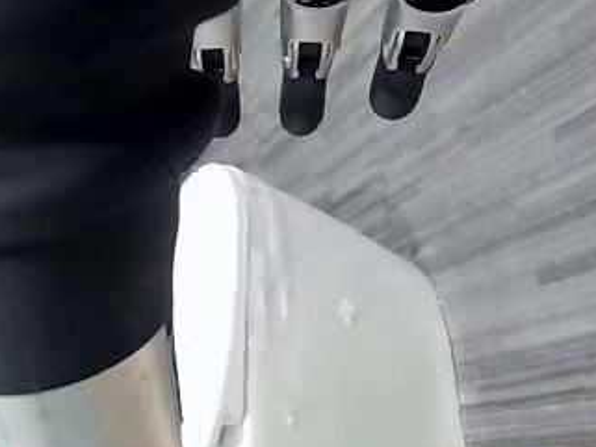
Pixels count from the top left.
From the viewpoint of this photo, the spot at pixel (x=370, y=167) is 1167 millimeters away.
The photo places the spot at pixel (x=214, y=186) at a depth of 815 millimeters.
The distance between the lens and the spot at pixel (x=461, y=299) is 908 millimeters.
distance from the spot at pixel (x=461, y=299) to the spot at pixel (x=370, y=167) is roughly 363 millimeters
The spot at pixel (x=511, y=178) appears at a camera distance of 872 millimeters.
